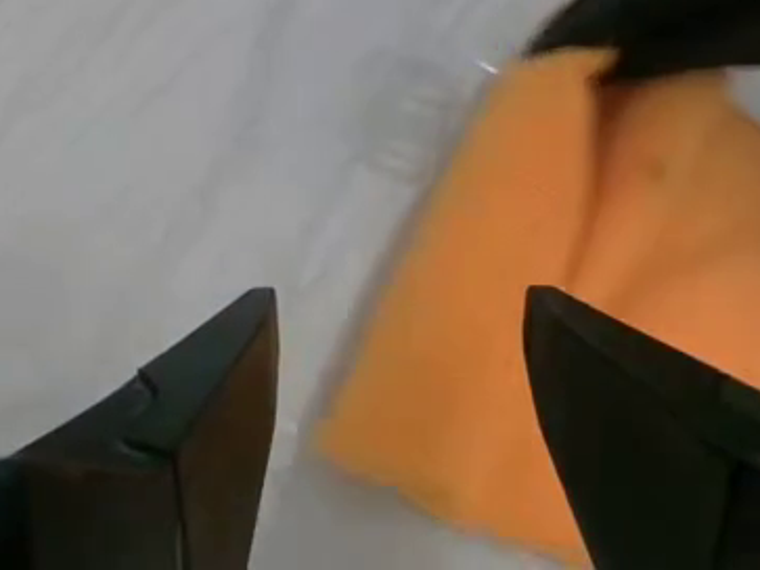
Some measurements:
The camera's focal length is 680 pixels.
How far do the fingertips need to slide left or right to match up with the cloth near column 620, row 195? 77 mm to the right
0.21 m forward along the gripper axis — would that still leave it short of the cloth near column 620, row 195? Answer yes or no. No
